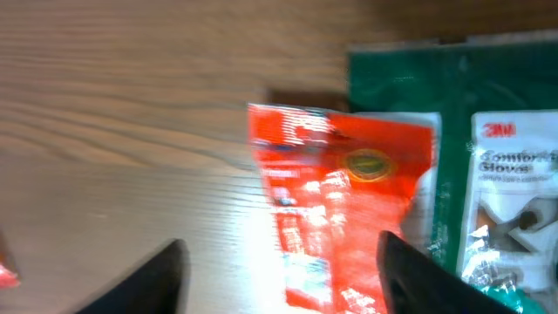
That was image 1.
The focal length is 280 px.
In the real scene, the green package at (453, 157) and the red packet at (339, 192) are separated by 7.7cm, point to point.
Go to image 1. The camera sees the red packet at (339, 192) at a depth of 16.5cm.
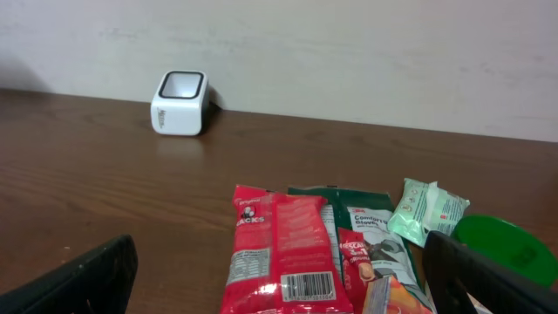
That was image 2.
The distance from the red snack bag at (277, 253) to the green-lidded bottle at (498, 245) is 18.0cm.
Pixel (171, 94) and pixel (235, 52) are 15.2cm apart.
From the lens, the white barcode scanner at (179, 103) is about 48.6cm away.
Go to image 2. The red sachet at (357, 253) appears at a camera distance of 27.8cm.
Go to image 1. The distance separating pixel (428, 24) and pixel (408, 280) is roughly 16.8cm.
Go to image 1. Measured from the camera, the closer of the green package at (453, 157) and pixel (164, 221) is the green package at (453, 157).
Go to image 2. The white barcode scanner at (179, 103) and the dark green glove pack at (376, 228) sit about 36.9cm from each other.
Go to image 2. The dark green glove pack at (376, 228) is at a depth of 32.4cm.
